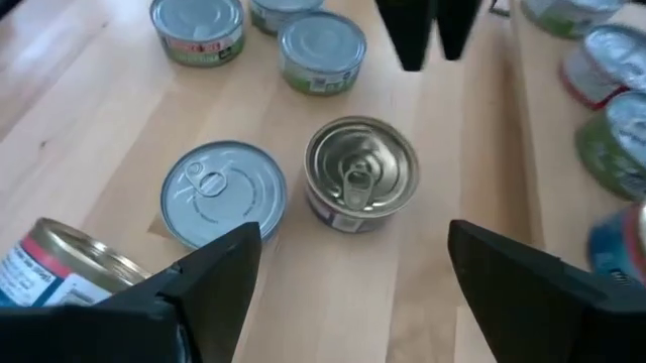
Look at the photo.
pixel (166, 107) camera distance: 292 mm.
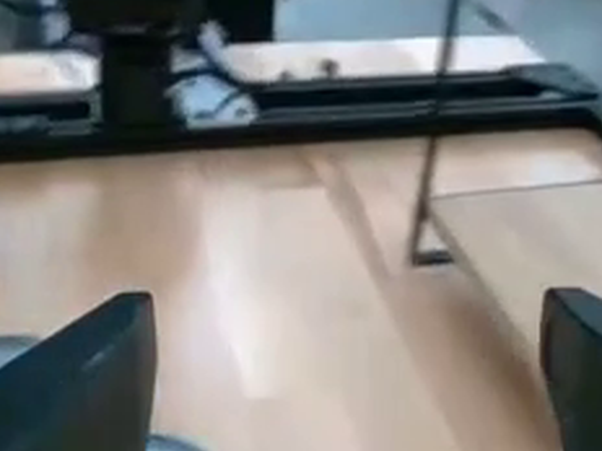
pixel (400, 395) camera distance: 431 mm.
